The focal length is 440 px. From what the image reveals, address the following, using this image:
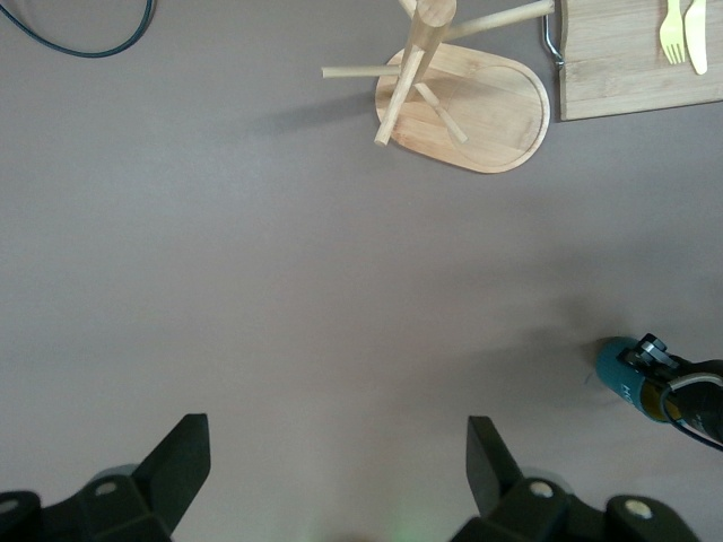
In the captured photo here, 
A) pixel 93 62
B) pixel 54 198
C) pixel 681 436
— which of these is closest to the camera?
pixel 93 62

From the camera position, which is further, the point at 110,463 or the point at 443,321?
the point at 110,463

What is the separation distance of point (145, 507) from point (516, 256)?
1.837ft

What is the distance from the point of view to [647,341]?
1.748ft

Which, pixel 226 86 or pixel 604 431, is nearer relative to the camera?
pixel 226 86

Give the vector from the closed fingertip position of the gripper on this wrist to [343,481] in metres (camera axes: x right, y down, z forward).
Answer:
(-0.022, 0.254, 0.506)

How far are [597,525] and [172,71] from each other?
0.619 metres

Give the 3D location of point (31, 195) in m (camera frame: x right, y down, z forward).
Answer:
(-0.446, -0.107, 0.579)

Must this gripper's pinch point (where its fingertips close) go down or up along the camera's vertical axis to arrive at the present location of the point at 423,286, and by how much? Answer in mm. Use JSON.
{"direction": "up", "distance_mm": 48}

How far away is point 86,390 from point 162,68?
0.467 meters

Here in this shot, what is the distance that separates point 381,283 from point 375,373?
132 millimetres

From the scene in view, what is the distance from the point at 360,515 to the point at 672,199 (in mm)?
639

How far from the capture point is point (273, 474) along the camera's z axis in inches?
26.35

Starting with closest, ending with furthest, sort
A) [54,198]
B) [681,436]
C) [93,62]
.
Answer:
[93,62] < [54,198] < [681,436]

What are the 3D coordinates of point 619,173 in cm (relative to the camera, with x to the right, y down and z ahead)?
(33.0, -13.3, 56.3)

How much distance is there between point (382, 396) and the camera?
63.7 cm

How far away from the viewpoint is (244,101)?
1.806 ft

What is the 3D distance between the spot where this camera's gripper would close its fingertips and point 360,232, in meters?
0.437

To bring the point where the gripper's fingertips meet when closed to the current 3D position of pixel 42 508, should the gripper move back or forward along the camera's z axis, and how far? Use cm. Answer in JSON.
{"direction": "back", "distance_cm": 6.0}

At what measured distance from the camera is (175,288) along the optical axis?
60.5 centimetres

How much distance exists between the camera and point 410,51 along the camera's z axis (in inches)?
12.94

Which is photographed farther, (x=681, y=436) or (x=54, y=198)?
(x=681, y=436)

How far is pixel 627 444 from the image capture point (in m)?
0.649

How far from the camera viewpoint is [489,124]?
543 millimetres

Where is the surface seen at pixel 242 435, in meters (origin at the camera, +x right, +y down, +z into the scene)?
(-0.184, 0.239, 0.654)

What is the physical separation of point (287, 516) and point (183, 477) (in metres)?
0.645

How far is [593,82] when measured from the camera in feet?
1.717
